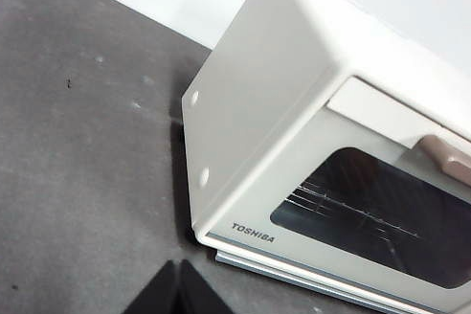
The gripper needs to line up with the oven located at column 325, row 157; what side-to-side move does that take? (in inches)
Answer:
Right by 3.9 inches.
What distance along the pointing axis separates the jaws from the oven located at column 325, row 157? (in inches)
Answer:
6.9 inches.
